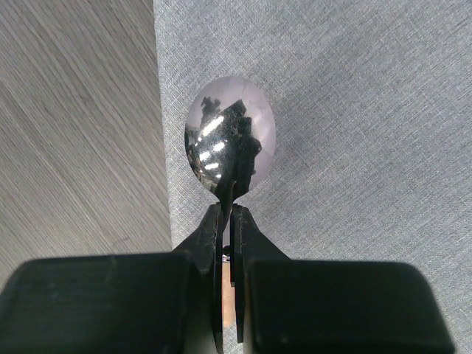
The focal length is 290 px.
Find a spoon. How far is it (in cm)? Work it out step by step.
Position in the image: (230, 125)
Opposite edges: (203, 88), (256, 183)
Span in pixels = √((256 - 203)² + (183 - 88)²) = 109 px
Physical span ≈ 4.6 cm
Distance from the camera = focal length × physical span / span in pixels = 290 × 4.6 / 109 = 12.2 cm
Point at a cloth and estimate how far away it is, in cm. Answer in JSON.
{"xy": [364, 80], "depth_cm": 15.4}
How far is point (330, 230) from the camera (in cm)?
17.8
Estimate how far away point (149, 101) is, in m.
0.173
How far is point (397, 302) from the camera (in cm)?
3.1
